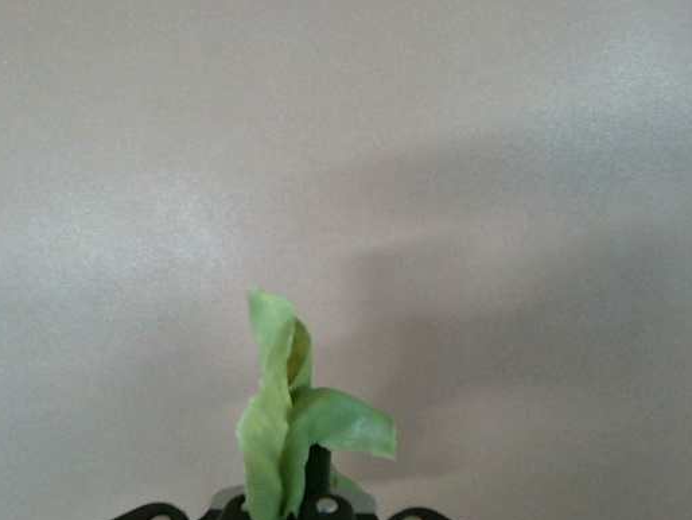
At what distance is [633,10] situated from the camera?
0.230 meters

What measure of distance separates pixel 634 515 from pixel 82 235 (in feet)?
0.969

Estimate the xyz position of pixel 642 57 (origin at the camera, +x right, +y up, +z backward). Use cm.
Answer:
(12.8, 8.8, -23.1)

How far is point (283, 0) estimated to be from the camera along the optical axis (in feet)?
0.744

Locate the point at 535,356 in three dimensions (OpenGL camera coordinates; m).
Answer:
(0.088, -0.045, -0.243)

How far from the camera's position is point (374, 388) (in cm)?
24.3

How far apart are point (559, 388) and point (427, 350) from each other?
65mm

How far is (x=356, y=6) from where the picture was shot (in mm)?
227

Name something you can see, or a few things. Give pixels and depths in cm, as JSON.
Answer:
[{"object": "lettuce", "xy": [290, 427], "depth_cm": 12.8}]

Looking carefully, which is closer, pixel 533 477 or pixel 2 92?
pixel 2 92

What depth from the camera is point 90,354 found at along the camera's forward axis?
24.0 cm

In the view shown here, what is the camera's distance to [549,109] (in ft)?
0.764

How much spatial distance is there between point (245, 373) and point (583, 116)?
0.191 metres

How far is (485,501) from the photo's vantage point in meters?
0.249

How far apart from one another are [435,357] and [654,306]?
104 mm

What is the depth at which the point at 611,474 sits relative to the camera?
0.249m
